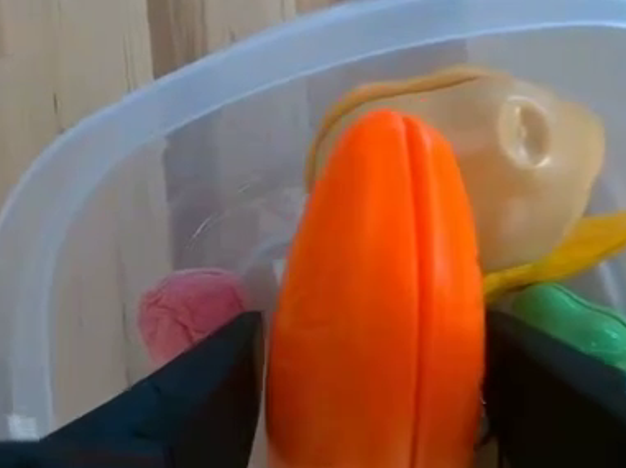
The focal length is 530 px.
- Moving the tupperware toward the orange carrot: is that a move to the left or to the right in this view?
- right
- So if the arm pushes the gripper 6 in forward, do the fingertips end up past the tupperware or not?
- yes
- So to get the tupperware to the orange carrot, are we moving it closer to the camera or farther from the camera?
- closer
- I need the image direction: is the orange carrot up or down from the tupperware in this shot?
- down
